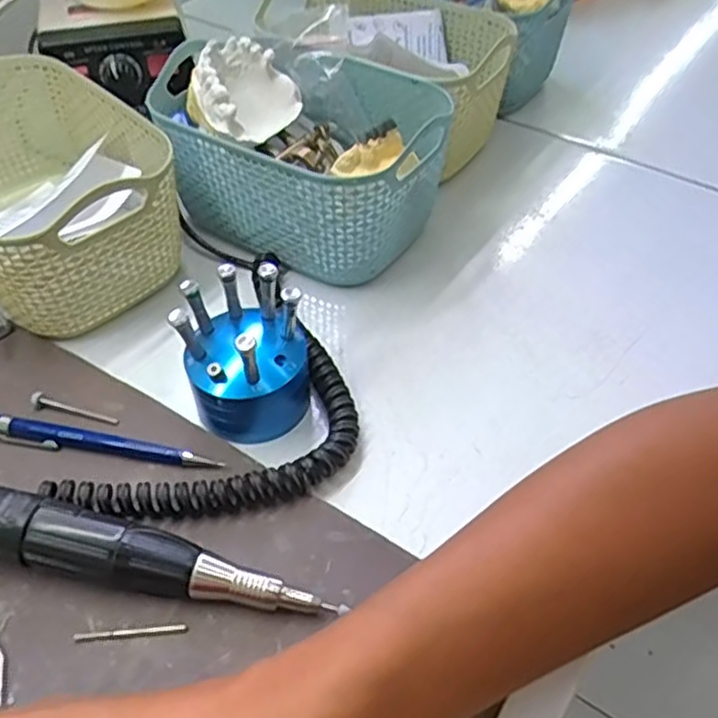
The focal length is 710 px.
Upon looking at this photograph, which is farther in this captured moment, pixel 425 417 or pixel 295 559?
pixel 425 417

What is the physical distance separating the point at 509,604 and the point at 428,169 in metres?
0.257

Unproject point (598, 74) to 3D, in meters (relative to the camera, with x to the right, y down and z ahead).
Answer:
(0.261, -0.310, 0.783)

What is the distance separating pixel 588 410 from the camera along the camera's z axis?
36.0 cm

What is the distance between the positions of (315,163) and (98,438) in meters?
0.207

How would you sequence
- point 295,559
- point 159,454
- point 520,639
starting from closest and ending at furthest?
point 520,639 → point 295,559 → point 159,454

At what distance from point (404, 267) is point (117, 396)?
183 millimetres

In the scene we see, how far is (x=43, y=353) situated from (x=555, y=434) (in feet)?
0.897

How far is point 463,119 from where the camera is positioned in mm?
452

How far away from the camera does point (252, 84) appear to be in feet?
1.445

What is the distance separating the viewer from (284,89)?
17.58 inches

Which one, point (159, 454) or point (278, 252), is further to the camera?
point (278, 252)

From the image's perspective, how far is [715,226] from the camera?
0.465 metres

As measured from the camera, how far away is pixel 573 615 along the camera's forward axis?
9.60 inches

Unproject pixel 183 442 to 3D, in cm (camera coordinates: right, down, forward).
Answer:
(-8.5, 4.0, 34.4)

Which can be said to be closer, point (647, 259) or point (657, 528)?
point (657, 528)

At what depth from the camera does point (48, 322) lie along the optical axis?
1.254ft

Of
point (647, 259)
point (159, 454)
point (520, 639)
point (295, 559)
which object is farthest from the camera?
point (647, 259)

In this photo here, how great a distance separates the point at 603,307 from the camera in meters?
0.416

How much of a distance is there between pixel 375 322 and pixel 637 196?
0.674ft

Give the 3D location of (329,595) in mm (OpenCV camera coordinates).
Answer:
(-12, 99, 297)

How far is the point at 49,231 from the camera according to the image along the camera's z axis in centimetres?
33.7

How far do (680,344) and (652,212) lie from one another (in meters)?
0.109
